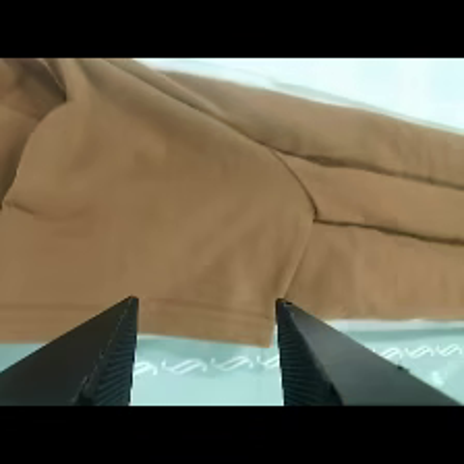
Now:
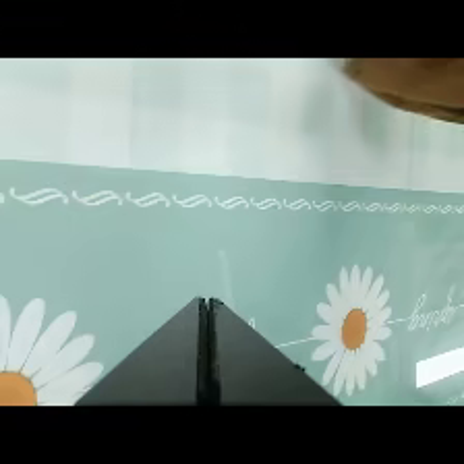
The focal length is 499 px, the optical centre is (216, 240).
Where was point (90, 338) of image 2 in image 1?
out of view
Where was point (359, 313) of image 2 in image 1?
out of view
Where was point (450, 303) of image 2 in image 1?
out of view
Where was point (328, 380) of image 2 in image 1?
out of view
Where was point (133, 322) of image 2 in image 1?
out of view
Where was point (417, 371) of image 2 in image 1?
out of view
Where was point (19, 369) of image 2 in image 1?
out of view
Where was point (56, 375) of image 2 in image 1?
out of view
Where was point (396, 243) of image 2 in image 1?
out of view
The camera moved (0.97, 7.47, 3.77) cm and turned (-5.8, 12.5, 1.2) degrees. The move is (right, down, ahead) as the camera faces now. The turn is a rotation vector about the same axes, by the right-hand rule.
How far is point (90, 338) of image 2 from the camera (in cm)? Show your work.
Match in image 1: out of view, so can't triangulate
Estimated depth ≈ 30.2 cm
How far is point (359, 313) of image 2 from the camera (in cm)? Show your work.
Match in image 1: out of view, so can't triangulate
Estimated depth ≈ 46.7 cm
